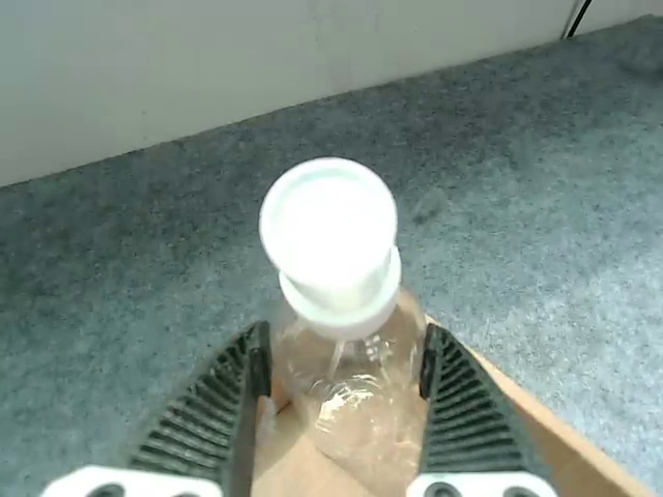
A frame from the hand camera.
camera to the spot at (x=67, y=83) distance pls ~25.0cm.
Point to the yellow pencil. Can't see any yellow pencil.
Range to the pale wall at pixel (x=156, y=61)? ~25.9cm.
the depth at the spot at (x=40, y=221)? ~25.7cm.
